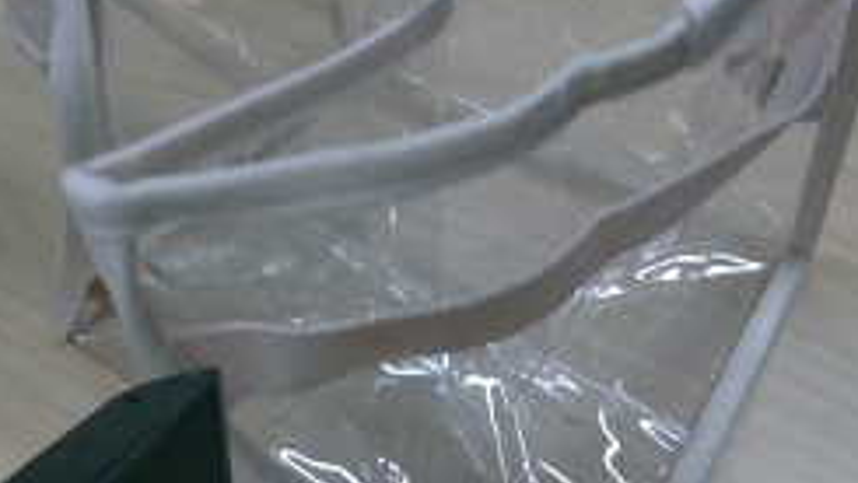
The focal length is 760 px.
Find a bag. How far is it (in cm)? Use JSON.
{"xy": [443, 211], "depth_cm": 33.9}
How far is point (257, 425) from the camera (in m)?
0.286
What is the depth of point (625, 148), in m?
0.355
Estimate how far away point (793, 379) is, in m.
0.292
